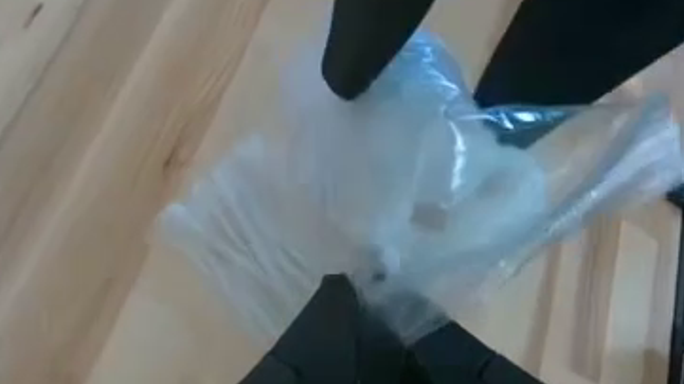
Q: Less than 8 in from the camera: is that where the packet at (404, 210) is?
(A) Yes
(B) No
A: A
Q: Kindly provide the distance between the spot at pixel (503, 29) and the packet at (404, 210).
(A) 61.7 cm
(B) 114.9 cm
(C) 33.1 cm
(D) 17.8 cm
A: C
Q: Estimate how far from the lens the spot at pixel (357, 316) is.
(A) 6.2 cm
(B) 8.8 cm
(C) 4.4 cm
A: B
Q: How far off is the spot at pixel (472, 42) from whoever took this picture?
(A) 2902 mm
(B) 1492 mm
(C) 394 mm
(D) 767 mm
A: C
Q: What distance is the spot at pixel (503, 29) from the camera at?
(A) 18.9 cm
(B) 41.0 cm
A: B
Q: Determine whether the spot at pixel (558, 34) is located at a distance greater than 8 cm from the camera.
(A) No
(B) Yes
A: B
